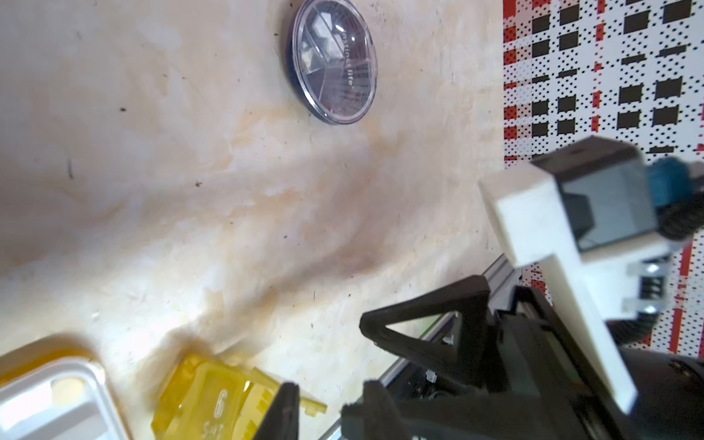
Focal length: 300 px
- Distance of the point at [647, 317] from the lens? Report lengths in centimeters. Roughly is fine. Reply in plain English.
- The range from the camera to the point at [647, 317] is 12 centimeters.
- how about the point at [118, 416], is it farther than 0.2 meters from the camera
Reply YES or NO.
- NO.
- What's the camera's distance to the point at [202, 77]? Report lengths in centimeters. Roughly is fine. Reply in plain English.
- Looking through the camera, the point at [202, 77] is about 16 centimeters away.
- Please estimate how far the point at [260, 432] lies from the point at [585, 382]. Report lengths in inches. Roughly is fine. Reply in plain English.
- Going straight from the point at [260, 432] to the point at [585, 382] covers 5 inches.
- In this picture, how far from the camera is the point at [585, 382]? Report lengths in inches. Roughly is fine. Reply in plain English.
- Along the camera's viewing axis, the point at [585, 382] is 5 inches out.
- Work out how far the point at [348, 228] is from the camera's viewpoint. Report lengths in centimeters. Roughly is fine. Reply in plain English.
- The point at [348, 228] has a depth from the camera of 25 centimeters.
